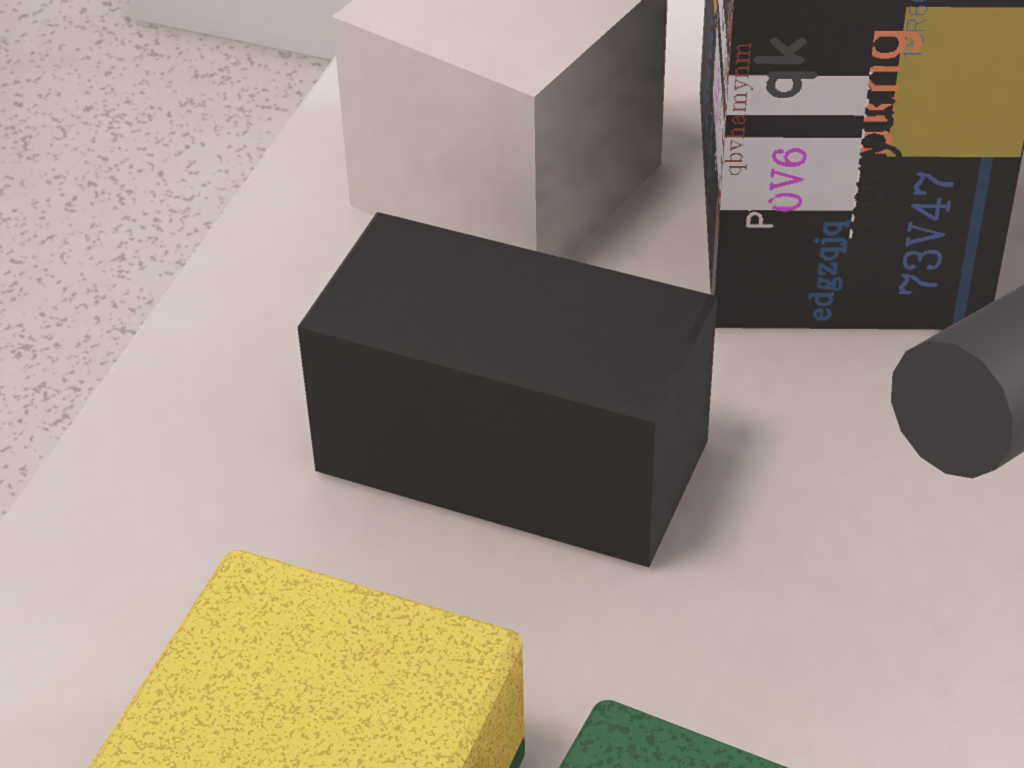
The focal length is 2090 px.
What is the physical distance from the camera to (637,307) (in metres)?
0.455

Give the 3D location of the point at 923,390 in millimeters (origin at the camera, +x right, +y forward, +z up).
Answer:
(62, 313, -1)

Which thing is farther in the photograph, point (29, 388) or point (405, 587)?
point (29, 388)

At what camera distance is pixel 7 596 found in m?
0.464

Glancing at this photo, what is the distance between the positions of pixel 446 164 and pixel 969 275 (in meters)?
0.132

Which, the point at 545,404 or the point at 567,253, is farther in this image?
the point at 567,253

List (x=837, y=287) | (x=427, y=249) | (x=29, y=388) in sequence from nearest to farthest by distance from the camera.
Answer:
(x=427, y=249)
(x=837, y=287)
(x=29, y=388)

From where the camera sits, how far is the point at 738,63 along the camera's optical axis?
46.4cm

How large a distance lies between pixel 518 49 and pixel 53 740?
0.642ft

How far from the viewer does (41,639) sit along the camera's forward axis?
0.455 metres

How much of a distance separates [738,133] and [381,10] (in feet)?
0.327

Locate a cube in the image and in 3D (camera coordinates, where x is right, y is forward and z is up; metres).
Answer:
(501,112), at (-0.003, 0.501, 0.065)

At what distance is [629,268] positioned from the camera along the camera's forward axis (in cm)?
53.8

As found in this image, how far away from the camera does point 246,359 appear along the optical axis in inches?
20.34

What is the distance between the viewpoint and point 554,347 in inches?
17.58

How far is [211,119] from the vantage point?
2.122m

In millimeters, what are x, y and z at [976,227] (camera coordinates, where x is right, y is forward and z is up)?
(110, 495, 37)

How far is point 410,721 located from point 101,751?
5.7cm
